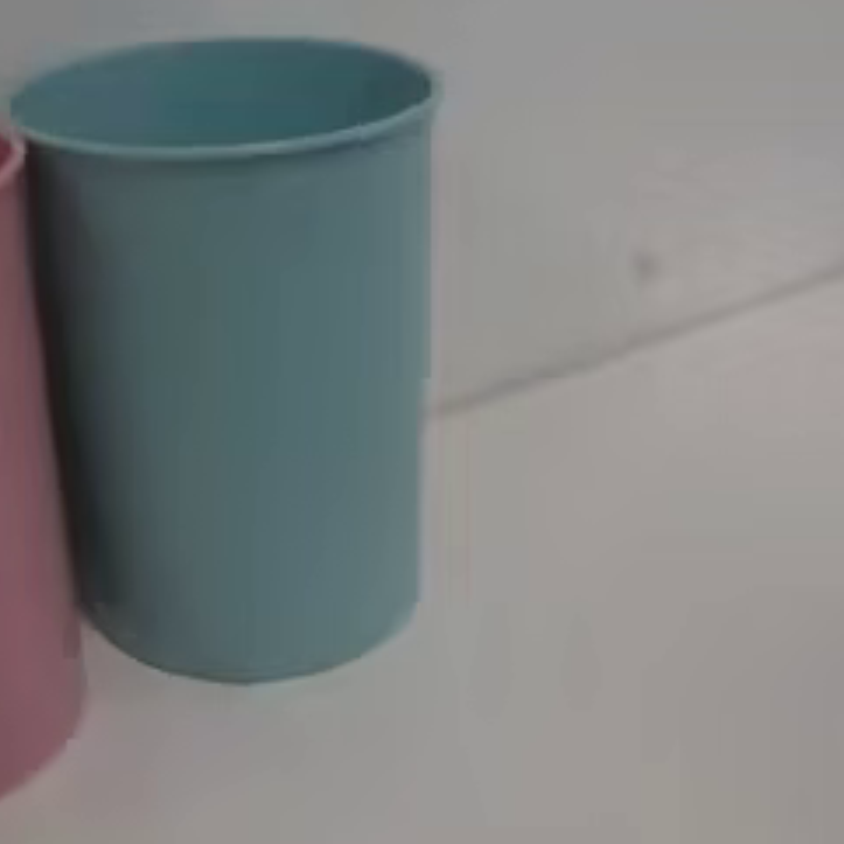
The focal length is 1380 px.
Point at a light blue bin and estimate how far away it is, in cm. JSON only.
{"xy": [236, 302], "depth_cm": 47.8}
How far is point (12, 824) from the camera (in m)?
0.51
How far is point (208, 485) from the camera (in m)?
0.52
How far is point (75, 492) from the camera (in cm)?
56.5
